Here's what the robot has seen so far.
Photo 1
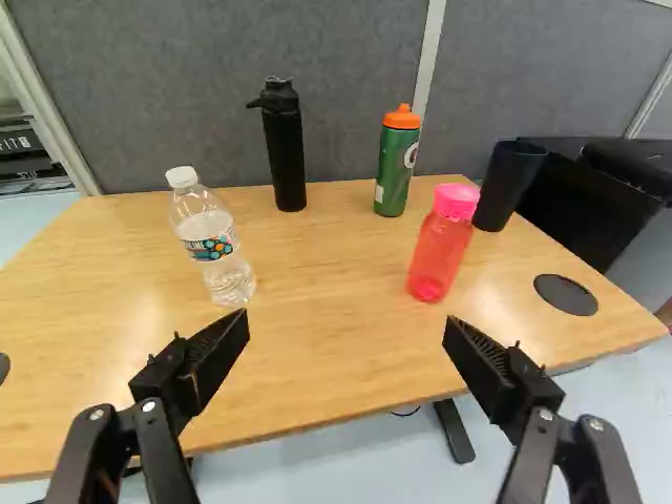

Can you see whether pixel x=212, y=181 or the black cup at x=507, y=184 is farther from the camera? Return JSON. {"result": "pixel x=212, y=181"}
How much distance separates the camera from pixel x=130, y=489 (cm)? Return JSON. {"result_cm": 68.5}
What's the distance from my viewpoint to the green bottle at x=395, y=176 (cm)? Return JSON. {"result_cm": 51.6}
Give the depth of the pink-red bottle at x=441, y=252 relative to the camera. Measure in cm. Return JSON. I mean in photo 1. {"result_cm": 32.7}
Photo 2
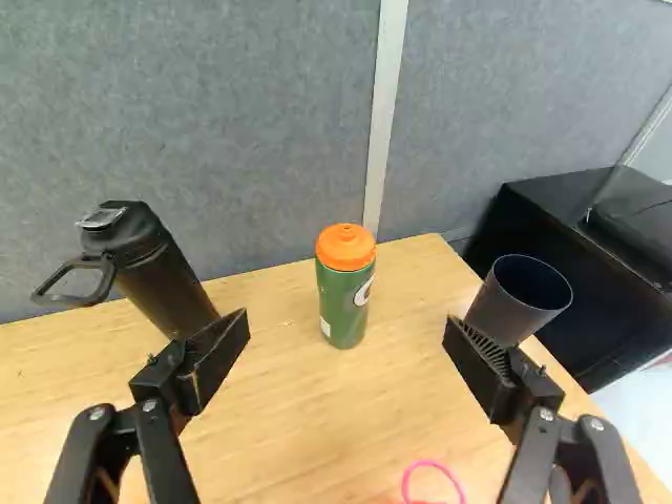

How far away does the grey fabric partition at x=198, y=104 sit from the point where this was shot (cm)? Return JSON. {"result_cm": 33.7}
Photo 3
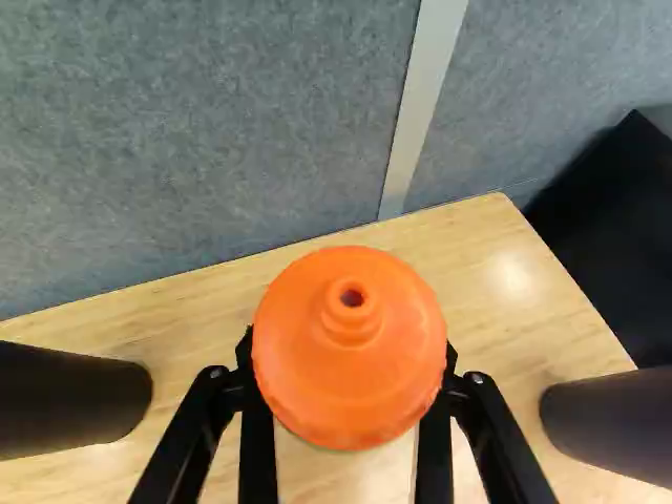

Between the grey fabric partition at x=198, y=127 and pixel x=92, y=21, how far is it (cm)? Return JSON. {"result_cm": 8.0}
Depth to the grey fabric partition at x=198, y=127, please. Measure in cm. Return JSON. {"result_cm": 20.5}
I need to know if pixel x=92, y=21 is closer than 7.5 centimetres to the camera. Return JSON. {"result": false}
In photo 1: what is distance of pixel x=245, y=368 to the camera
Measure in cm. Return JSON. {"result_cm": 30.2}
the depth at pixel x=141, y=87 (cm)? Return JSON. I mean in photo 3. {"result_cm": 17.0}
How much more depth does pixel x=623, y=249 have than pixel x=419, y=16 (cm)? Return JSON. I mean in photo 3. {"result_cm": 21.0}
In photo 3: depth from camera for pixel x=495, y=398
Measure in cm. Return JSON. {"result_cm": 10.9}
